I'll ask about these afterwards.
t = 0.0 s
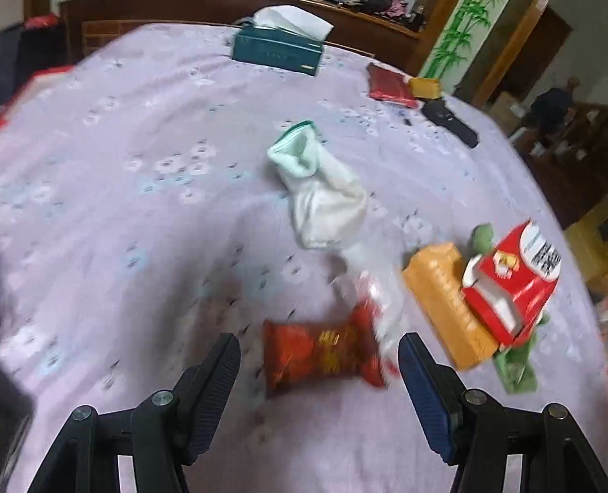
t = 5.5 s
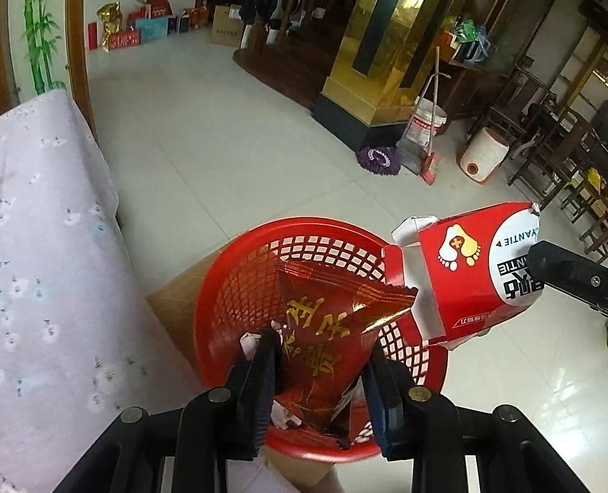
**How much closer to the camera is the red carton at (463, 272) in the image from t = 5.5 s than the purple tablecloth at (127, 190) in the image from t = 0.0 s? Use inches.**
3.7 inches

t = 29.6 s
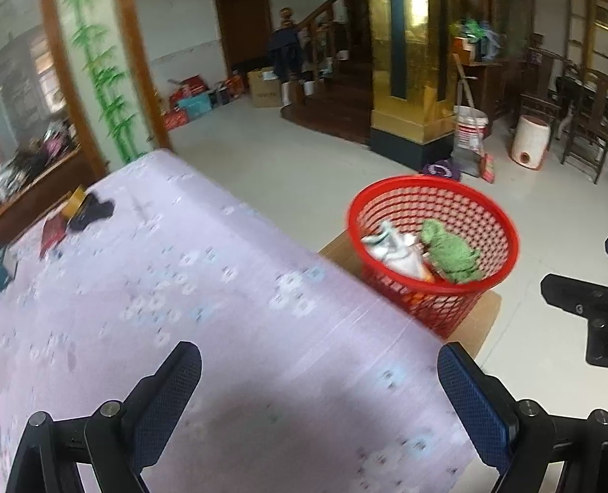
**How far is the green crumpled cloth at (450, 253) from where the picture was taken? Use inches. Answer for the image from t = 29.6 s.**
14.2 inches

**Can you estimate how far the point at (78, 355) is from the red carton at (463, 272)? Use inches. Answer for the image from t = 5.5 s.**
10.7 inches

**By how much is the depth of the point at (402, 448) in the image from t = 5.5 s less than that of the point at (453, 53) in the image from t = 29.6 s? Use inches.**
55.8 inches

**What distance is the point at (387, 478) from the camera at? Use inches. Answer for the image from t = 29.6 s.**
6.2 inches

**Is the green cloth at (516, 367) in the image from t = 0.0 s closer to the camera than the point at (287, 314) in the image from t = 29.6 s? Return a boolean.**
true

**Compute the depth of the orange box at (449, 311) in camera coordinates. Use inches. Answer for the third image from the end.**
8.1 inches

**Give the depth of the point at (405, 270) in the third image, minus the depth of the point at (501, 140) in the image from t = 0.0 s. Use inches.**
-9.1 inches

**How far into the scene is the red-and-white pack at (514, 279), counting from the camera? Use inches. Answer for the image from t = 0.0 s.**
7.4 inches

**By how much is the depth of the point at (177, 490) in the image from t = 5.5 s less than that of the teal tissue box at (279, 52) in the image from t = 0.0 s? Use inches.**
14.1 inches

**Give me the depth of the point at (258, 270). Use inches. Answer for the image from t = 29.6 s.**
13.1 inches

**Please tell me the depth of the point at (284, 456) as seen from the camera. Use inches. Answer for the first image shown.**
5.7 inches

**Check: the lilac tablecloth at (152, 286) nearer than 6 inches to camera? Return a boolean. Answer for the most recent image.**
false

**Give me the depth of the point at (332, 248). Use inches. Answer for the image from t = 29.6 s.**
22.1 inches

